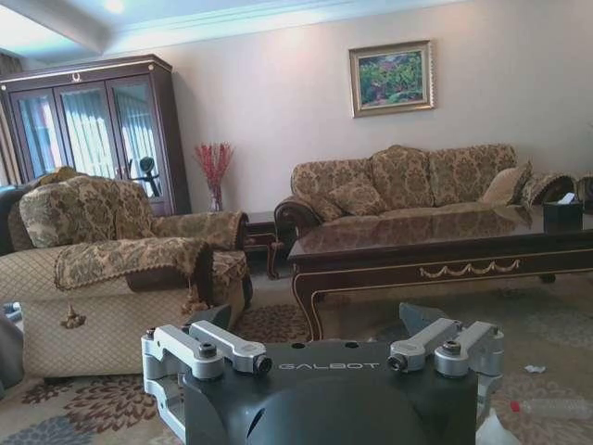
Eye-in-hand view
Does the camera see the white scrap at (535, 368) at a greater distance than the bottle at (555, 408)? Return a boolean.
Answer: True
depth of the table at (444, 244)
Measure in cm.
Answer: About 164.0 cm
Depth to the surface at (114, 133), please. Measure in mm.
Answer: About 3352 mm
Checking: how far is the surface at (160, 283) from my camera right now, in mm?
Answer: About 1452 mm
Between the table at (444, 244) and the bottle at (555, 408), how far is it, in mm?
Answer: About 710 mm
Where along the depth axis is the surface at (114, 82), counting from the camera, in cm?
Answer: About 329.6 cm
